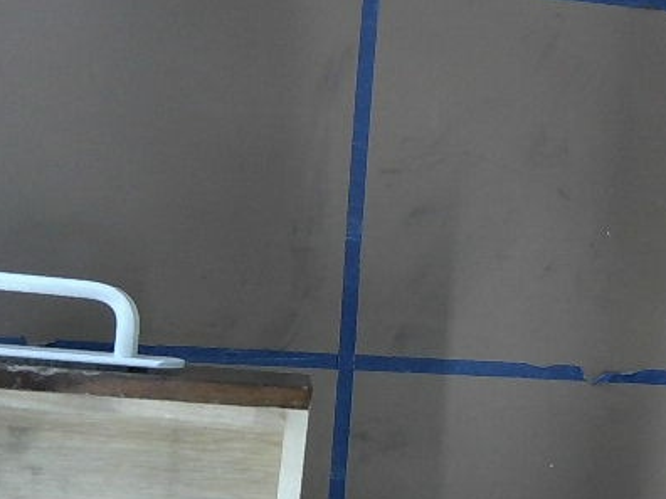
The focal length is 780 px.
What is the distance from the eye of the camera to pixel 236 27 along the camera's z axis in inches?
18.83

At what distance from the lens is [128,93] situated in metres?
0.48

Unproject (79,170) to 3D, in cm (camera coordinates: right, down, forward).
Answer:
(-14.9, -4.6, 47.8)

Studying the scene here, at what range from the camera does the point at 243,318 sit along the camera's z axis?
48.4 cm

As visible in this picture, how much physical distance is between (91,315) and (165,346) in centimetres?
4.7

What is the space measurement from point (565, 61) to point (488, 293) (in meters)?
0.15

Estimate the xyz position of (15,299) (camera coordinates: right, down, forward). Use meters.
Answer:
(-0.187, 0.030, 0.479)

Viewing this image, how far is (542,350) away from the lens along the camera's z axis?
19.30 inches

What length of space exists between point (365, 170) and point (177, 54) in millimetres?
130

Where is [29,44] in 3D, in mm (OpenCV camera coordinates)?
(-175, -119, 475)

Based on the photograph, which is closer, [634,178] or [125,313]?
[125,313]

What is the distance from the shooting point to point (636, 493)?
49.5 centimetres

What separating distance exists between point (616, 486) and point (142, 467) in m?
0.31

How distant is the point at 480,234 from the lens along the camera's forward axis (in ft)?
1.60

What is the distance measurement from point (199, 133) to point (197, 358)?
136 mm

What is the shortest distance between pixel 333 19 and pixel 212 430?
0.26 m

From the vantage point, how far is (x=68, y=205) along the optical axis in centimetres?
47.8

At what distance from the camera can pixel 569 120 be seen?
19.14 inches

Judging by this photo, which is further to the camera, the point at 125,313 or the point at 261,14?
the point at 261,14

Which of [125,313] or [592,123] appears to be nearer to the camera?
[125,313]

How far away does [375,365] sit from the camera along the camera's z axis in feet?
1.60
